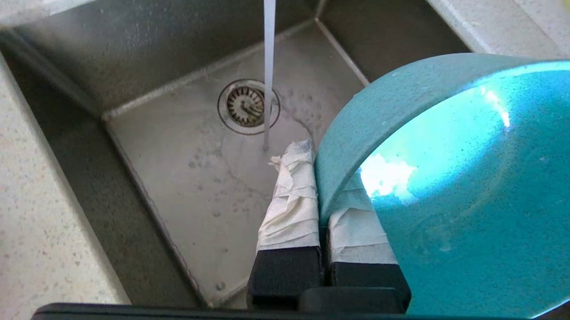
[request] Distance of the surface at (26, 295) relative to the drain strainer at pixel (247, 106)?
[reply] 415 mm
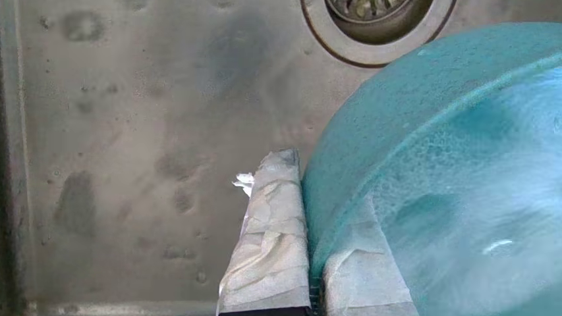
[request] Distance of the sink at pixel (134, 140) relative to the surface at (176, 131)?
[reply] 29 mm
